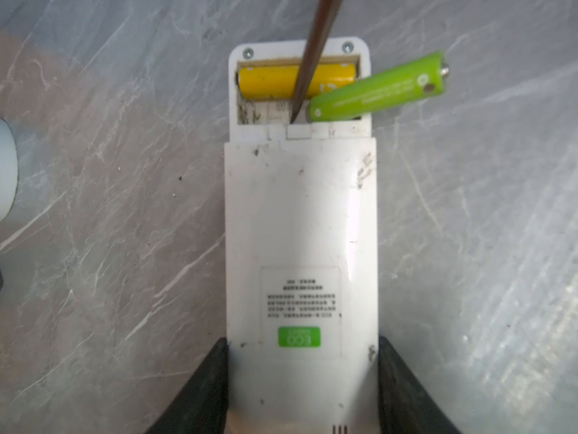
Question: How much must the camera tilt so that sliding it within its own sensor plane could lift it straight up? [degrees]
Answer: 64

